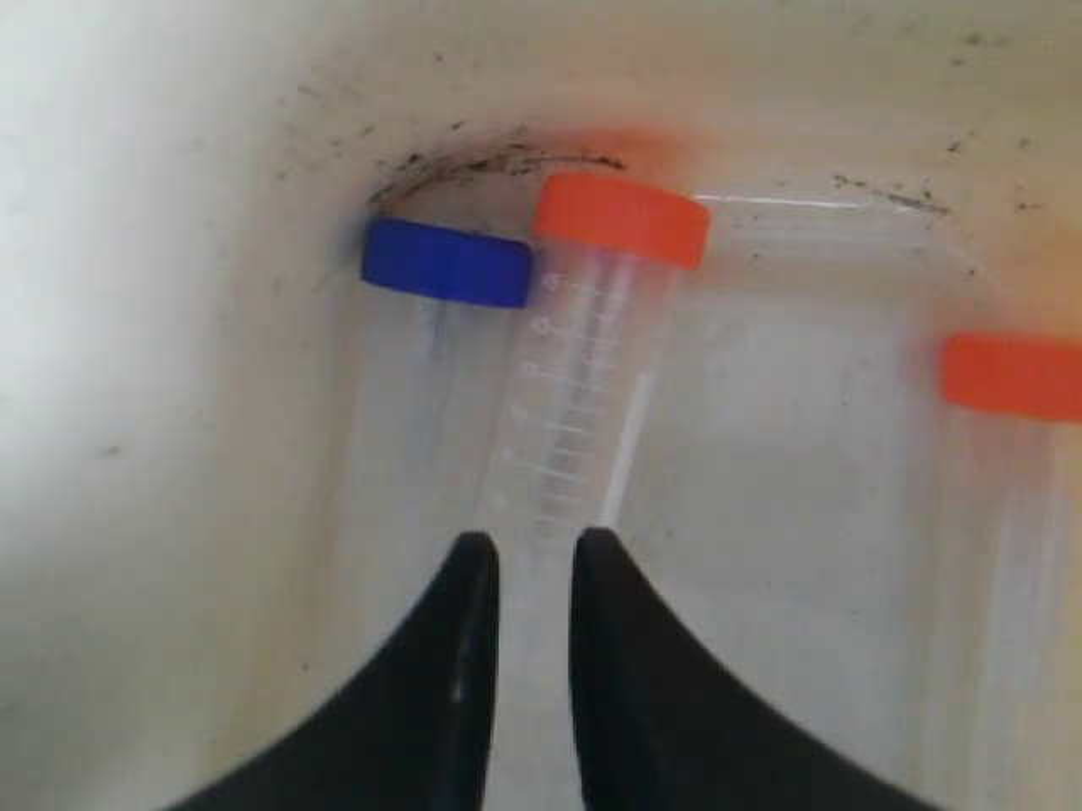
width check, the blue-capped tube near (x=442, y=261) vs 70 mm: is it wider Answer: no
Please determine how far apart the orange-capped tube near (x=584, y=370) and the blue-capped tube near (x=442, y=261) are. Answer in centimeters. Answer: Just about 3.9 cm.
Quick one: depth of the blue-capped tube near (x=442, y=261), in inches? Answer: 6.5 in from the camera.
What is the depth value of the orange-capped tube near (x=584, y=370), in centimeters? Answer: It's about 17.9 cm away.
